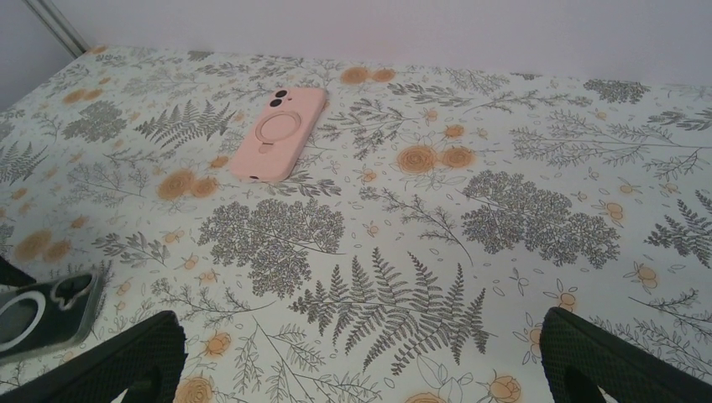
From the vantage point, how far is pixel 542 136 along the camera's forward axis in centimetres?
36.0

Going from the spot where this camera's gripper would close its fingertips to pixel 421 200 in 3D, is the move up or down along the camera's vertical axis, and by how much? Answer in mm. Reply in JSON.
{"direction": "up", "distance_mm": 38}

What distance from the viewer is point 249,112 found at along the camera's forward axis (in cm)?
48.1

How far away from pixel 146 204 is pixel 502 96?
1.392 ft

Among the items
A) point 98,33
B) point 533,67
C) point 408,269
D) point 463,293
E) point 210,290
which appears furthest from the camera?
point 98,33

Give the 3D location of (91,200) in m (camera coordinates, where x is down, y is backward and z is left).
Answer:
(-0.005, -0.436, 0.324)

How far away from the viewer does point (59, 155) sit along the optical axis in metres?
0.51

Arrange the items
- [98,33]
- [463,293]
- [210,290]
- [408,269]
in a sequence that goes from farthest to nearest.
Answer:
[98,33], [210,290], [408,269], [463,293]

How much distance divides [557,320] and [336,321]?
8.64 inches

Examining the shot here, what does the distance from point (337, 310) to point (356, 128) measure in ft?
0.71

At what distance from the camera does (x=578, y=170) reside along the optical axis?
32.8 centimetres

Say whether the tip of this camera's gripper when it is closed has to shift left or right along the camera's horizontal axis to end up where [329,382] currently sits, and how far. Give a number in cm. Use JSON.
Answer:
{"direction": "left", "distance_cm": 2.2}

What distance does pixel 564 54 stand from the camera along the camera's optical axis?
389 mm

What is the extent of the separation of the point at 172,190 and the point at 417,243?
29.2 centimetres

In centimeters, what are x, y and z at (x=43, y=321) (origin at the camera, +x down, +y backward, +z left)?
(10.8, -32.8, 28.9)

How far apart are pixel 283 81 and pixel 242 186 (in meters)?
0.19

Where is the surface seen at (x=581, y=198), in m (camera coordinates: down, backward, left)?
(-0.005, -0.310, -0.194)

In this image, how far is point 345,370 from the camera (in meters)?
0.26

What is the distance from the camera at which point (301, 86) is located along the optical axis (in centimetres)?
49.6

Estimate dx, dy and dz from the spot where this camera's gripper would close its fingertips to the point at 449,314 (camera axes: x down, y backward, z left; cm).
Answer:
(4.9, -17.8, -6.8)

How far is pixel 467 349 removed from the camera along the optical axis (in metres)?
0.26

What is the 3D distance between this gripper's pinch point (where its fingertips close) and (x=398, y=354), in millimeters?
186

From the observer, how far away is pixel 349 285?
0.30m

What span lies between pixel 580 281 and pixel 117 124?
609mm

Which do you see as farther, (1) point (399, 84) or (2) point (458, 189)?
(1) point (399, 84)

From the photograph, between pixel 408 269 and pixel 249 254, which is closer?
pixel 408 269

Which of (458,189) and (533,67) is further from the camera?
(533,67)
